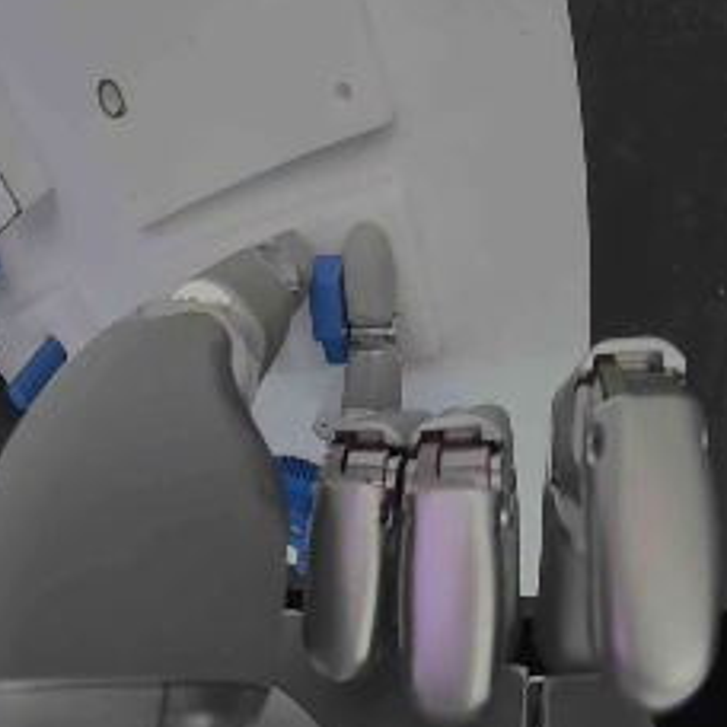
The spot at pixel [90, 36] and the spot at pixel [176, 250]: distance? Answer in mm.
73 mm
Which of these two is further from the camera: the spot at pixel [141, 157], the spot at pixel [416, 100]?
the spot at pixel [141, 157]
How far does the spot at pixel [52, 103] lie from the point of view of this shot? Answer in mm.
129 mm
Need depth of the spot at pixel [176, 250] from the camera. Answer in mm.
158 mm
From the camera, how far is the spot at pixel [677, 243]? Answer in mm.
115 mm
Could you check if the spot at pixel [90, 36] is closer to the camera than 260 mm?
yes
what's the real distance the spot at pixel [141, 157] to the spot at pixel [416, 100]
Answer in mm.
93 mm
